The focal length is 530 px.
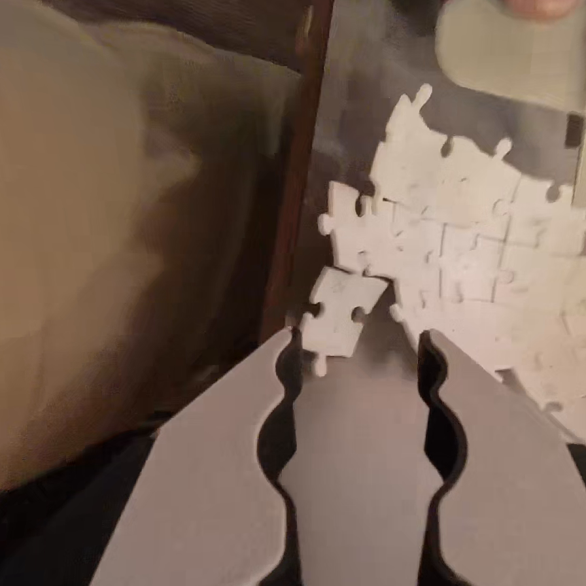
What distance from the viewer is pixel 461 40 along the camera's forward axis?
159mm

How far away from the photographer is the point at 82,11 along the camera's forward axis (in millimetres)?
966

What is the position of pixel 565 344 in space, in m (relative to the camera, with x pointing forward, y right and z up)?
(0.188, 0.105, -0.021)

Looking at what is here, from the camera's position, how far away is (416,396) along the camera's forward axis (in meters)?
0.18

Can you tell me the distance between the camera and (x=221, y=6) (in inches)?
41.39

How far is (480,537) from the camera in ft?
0.22

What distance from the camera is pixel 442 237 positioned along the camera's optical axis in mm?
186

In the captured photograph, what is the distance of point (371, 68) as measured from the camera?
0.21 m

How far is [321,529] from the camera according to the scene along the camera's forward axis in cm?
15.5

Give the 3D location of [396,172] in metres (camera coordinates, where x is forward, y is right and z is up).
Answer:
(0.177, 0.036, 0.036)

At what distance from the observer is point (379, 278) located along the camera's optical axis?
0.17 m
